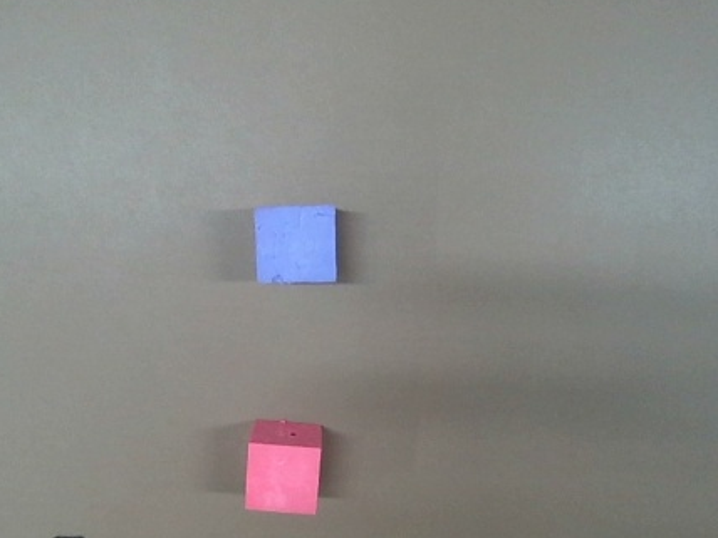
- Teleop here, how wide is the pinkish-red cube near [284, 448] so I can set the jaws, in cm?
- ~5.9 cm
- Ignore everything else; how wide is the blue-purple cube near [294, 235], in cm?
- ~6.0 cm
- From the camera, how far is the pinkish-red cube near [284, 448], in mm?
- ~532 mm
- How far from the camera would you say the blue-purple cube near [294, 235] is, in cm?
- ~49.8 cm
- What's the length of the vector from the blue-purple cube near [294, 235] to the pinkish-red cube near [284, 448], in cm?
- ~17.2 cm
